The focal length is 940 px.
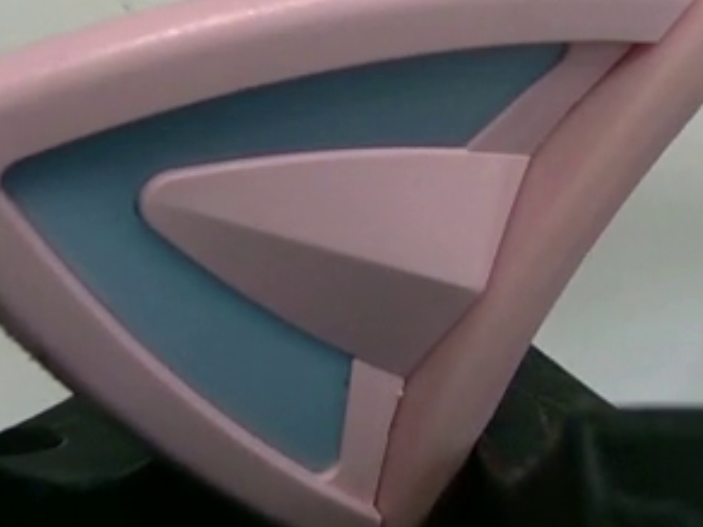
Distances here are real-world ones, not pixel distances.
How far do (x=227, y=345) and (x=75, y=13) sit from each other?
521mm

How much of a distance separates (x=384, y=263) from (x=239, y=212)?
0.012 meters

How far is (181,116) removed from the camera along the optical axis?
0.202 feet

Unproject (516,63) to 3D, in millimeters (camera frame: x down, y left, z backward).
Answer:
(-15, -12, -67)

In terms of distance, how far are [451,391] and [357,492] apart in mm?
12

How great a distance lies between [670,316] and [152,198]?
0.527 meters

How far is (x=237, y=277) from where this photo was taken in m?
0.068

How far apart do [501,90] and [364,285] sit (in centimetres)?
1.8

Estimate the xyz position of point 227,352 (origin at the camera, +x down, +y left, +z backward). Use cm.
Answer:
(0.6, 0.9, -7.1)

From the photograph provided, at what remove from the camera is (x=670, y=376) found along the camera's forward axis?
0.542 meters

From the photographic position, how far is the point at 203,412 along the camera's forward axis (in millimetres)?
71

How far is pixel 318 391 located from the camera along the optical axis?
0.247 feet

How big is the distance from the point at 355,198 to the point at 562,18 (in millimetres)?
20

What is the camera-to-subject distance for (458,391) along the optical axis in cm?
7.5

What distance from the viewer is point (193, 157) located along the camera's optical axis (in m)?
0.064

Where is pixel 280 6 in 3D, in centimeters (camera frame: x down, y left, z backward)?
(-1.7, 0.5, -5.9)

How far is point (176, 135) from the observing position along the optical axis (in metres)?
0.062

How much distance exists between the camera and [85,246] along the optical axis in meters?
0.063
